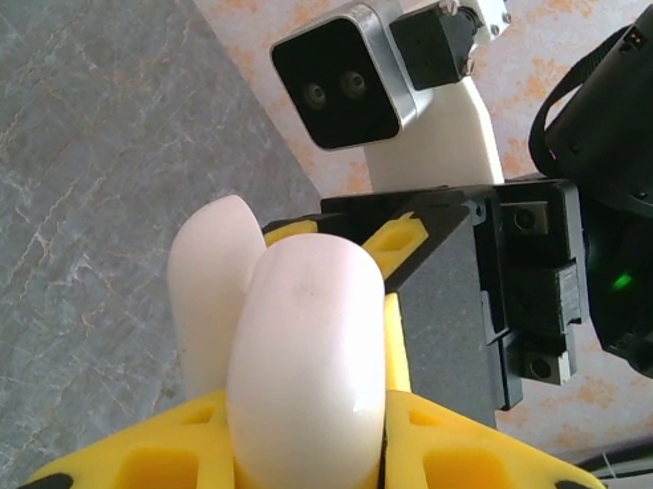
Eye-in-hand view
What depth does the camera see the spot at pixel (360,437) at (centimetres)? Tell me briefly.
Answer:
Relative to the camera, the spot at pixel (360,437) sits at a depth of 6.3 centimetres.
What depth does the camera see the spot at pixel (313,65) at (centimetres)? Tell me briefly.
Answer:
Relative to the camera, the spot at pixel (313,65) sits at a depth of 16.4 centimetres.
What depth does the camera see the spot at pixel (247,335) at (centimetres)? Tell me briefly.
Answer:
Relative to the camera, the spot at pixel (247,335) sits at a depth of 6.5 centimetres.
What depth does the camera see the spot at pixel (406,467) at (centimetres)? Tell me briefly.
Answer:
Relative to the camera, the spot at pixel (406,467) sits at a depth of 6.5 centimetres.
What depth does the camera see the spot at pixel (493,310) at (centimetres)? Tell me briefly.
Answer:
Relative to the camera, the spot at pixel (493,310) sits at a depth of 15.4 centimetres.
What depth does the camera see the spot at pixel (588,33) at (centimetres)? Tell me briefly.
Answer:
Relative to the camera, the spot at pixel (588,33) sits at a depth of 55.1 centimetres.
